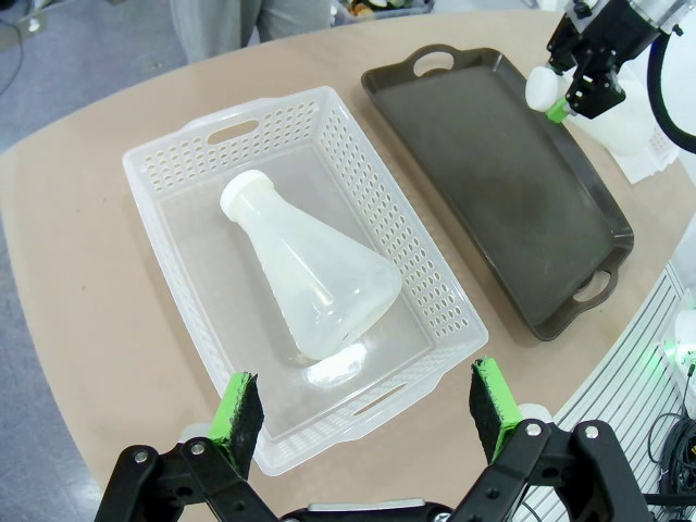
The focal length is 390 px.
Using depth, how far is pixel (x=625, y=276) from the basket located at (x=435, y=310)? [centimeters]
36.1 cm

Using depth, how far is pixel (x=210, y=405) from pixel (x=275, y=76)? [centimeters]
38.6 cm

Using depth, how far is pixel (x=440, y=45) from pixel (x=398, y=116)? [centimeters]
14.6 cm

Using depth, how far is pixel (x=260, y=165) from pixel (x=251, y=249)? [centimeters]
9.6 cm

